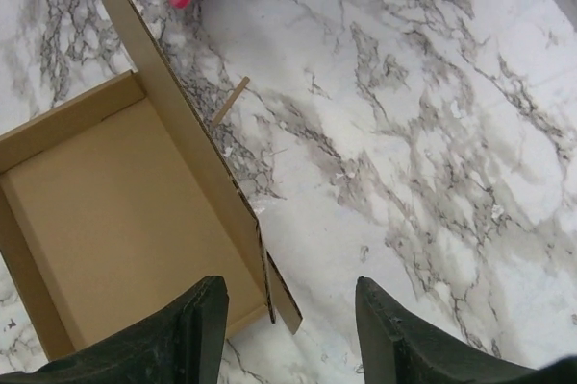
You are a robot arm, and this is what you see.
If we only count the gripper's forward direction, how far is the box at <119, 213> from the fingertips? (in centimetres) approx. 12.6cm
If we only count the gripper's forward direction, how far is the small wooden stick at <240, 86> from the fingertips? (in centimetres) approx. 22.1cm
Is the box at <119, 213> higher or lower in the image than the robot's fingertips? higher
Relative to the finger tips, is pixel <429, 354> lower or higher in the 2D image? lower
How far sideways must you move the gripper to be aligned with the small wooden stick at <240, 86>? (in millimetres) 45mm to the left
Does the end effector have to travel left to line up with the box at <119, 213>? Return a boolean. true
